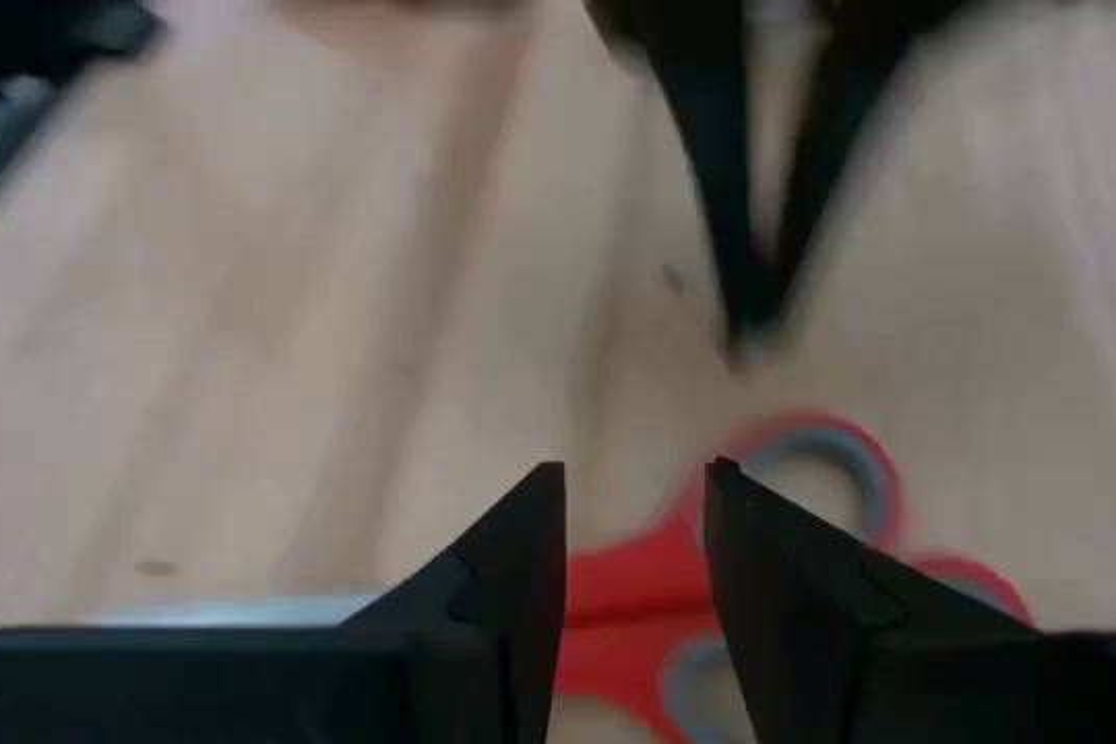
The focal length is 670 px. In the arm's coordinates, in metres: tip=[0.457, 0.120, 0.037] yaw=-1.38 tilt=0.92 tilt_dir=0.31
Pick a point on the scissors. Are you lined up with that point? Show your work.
Scissors: pixel (639, 641)
Where the gripper would land if lowered vertically: (644, 557)
Offset right in the picture ~ -0.002 m
Offset up in the picture ~ -0.017 m
Picture right, in the arm's axes = (cos(yaw), sin(yaw)) = (cos(-1.38), sin(-1.38)) = (0.190, -0.982)
Picture up, in the arm's axes = (-sin(yaw), cos(yaw)) = (0.982, 0.190)
Move = offset right * picture right + offset up * picture up = -0.002 * (0.190, -0.982) + (-0.017) * (0.982, 0.190) = (-0.017, -0.001) m
New position = tip + move = (0.457, 0.120) + (-0.017, -0.001) = (0.440, 0.119) m
Length of the move = sqrt((-0.017)**2 + (-0.001)**2) = 0.017 m
Lined up (within 0.02 m)? 0.017 < 0.02, so yes
